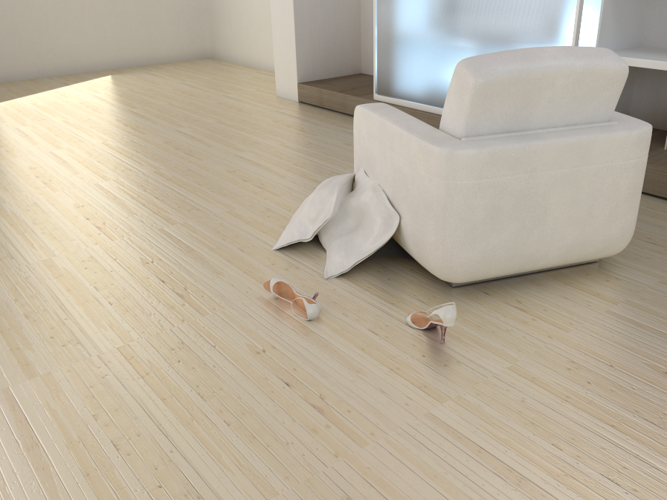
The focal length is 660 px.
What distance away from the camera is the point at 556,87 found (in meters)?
2.29

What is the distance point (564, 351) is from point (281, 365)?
911 mm

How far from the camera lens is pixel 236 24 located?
25.0 feet

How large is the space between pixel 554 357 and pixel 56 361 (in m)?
1.60

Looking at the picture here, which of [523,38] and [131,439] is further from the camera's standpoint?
[523,38]

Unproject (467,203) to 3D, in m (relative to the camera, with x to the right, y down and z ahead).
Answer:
(0.46, -0.16, 2.27)

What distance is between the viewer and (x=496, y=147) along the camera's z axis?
2218mm

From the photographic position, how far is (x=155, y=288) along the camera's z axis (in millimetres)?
2596

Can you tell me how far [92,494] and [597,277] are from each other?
1948 mm

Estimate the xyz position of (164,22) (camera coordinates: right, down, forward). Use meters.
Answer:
(-1.99, -2.69, 7.87)

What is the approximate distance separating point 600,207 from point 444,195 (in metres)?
0.64

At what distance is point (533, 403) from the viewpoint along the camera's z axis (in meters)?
1.87

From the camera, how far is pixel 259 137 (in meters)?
4.69

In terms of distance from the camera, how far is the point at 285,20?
5.57 meters

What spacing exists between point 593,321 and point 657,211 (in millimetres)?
1223

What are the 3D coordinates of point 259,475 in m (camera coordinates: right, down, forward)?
(-0.18, 0.57, 1.64)

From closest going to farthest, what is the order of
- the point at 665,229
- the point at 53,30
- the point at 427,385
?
1. the point at 427,385
2. the point at 665,229
3. the point at 53,30

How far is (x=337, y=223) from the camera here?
285 cm

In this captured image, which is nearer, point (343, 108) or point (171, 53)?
point (343, 108)

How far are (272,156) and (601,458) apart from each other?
9.89ft

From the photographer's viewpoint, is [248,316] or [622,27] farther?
[622,27]

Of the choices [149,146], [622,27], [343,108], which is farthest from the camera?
[343,108]

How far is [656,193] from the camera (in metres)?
3.35
